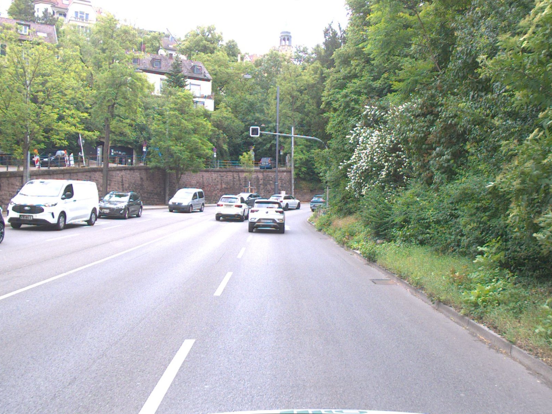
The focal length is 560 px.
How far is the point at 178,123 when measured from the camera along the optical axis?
56.1 metres

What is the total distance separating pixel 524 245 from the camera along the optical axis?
26.8 ft

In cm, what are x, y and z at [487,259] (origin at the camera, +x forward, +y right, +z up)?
(828, 318, -76)

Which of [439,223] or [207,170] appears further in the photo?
[207,170]

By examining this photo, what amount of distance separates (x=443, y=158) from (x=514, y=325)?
7.63m

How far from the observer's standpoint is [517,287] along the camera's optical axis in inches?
291

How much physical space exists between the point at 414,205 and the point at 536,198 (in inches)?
309

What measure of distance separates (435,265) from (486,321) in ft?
12.7

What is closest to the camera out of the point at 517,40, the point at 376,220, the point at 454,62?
the point at 517,40

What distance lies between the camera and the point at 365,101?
68.3 feet

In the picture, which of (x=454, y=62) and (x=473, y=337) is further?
(x=454, y=62)

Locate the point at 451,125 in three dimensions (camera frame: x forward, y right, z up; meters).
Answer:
(13.39, 4.26, 1.89)

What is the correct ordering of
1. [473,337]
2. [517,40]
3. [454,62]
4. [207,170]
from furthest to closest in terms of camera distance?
[207,170] > [454,62] > [473,337] > [517,40]

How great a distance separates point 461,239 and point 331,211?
23648mm

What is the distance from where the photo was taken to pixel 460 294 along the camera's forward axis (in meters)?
7.98

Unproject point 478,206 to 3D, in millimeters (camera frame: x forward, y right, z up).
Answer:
(9645, 3549, 14)

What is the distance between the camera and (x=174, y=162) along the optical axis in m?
56.1

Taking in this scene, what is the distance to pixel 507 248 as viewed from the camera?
9.14 meters

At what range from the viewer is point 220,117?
76965 millimetres

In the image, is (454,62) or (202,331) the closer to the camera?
(202,331)

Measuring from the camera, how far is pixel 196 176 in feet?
200

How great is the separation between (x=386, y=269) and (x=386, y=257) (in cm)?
79

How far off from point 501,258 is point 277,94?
68.5 metres
